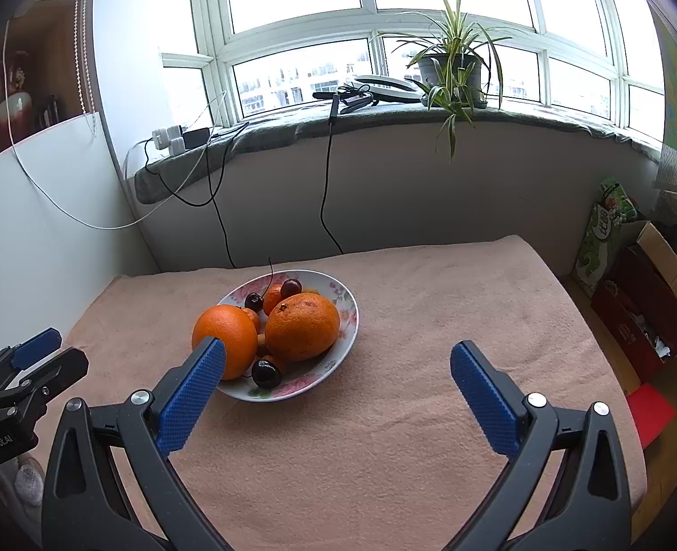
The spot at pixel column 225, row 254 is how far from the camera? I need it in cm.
57.4 centimeters
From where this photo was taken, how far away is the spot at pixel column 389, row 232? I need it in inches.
21.0 inches
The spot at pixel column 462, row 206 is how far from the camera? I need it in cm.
49.7 centimeters
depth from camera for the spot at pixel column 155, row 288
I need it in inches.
16.5 inches
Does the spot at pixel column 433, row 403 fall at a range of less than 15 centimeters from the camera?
no
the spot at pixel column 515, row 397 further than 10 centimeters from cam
no
